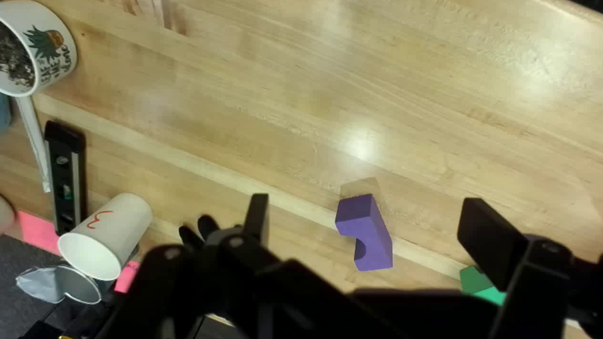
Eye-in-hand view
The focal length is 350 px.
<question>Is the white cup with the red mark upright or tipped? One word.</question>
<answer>tipped</answer>
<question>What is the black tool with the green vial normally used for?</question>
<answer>checking if surfaces are level</answer>
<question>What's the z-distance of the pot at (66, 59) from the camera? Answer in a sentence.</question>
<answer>The pot at (66, 59) sits about 35.0 cm away.</answer>
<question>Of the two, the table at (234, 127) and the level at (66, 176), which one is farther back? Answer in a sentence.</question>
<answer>That would be the level.</answer>
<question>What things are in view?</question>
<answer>A purple arch block, a green block, a white cup with a red mark, a black level, a mug with a pineapple on it, a metal cup, pink paper and black gripper fingers on or around a wooden table.</answer>
